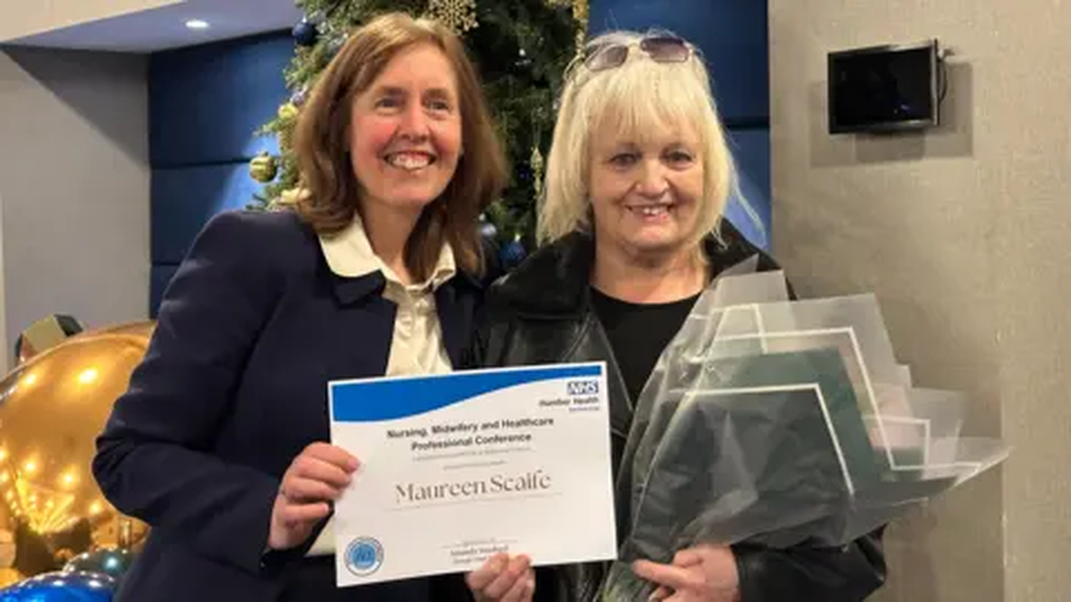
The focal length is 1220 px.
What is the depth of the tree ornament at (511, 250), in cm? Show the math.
Edges: (500, 259), (525, 245)
True span ≈ 4.8 cm
Apparent span = √((525 - 500)² + (259 - 245)²) = 29 px
Depth = focal length · true span / apparent span = 1220 · 4.8 / 29 = 201.9 cm
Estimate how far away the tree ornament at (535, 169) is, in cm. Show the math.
Edges: (534, 146), (537, 199)
True span ≈ 9.8 cm
Apparent span = √((537 - 534)² + (199 - 146)²) = 53 px
Depth = focal length · true span / apparent span = 1220 · 9.8 / 53 = 225.6 cm
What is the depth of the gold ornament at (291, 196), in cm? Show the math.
Edges: (275, 200), (308, 193)
True span ≈ 4.1 cm
Apparent span = √((308 - 275)² + (200 - 193)²) = 34 px
Depth = focal length · true span / apparent span = 1220 · 4.1 / 34 = 147.1 cm
